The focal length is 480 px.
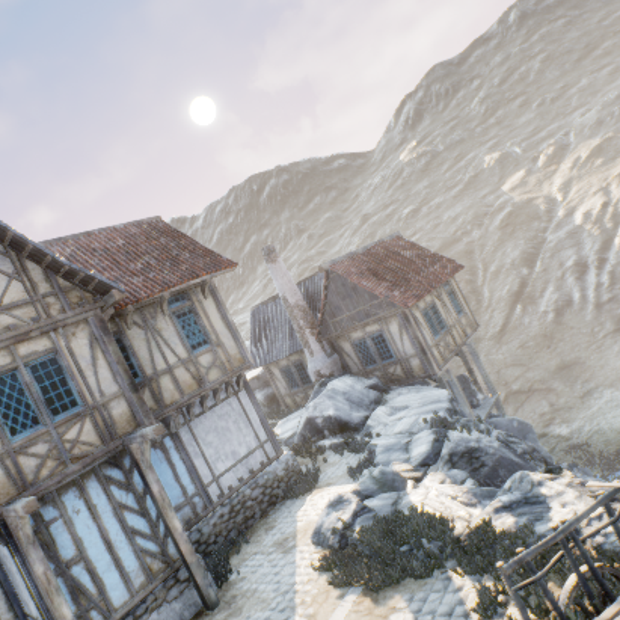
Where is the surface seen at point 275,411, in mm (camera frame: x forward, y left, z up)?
(27255, 2080, -5806)

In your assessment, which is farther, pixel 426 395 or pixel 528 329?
pixel 528 329

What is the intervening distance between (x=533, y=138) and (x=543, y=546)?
8019 cm

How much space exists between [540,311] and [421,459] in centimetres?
3438

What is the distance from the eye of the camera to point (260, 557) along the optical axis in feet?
37.1

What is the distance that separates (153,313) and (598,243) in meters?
42.6

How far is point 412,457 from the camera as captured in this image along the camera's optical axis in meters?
12.7

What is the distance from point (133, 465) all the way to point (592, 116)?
7284 cm

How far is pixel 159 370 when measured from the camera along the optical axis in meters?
12.5

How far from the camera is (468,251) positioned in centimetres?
5827

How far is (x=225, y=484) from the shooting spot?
1340cm

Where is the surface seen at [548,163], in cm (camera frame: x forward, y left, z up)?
(6476, -2879, 1784)

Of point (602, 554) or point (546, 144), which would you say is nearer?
point (602, 554)

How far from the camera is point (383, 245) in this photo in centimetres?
2510

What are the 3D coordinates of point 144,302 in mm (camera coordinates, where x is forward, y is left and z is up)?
(12578, 4514, 185)

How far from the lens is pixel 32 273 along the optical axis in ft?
32.3

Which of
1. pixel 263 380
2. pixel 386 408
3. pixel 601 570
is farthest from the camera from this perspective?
pixel 263 380

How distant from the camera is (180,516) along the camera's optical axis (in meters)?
12.1

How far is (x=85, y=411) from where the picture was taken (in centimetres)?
963

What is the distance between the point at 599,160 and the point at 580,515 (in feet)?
199

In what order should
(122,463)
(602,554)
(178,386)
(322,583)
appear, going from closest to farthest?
1. (602,554)
2. (322,583)
3. (122,463)
4. (178,386)

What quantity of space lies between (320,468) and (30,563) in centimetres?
934

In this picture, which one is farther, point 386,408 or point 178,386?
point 386,408
